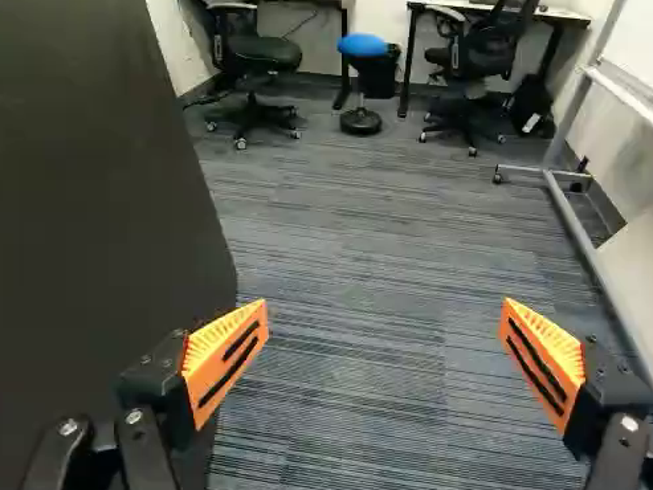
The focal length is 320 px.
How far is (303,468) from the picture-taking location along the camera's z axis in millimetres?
877

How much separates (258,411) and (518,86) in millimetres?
3002

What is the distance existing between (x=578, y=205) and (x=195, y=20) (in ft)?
10.094

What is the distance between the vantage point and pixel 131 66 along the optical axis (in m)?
0.648

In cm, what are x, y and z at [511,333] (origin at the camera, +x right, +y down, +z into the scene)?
(9.9, 4.7, 15.6)

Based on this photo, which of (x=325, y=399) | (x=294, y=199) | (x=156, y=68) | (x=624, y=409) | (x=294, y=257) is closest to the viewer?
(x=624, y=409)

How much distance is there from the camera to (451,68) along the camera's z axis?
6.031 ft

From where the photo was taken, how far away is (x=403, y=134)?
90.33 inches

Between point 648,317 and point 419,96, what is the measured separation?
255.8cm

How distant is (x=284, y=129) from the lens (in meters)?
2.293

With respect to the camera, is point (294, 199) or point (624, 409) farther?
point (294, 199)

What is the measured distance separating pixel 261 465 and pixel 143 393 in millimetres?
946

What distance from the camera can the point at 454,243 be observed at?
1451 millimetres

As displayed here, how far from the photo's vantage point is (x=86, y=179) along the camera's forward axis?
0.508 m

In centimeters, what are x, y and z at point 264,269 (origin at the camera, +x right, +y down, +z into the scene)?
(-25.6, 10.0, 139.3)

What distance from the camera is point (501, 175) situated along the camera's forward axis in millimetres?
1771

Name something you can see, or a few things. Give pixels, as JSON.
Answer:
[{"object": "open door", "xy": [66, 196]}]

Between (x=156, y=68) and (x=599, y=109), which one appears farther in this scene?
(x=599, y=109)
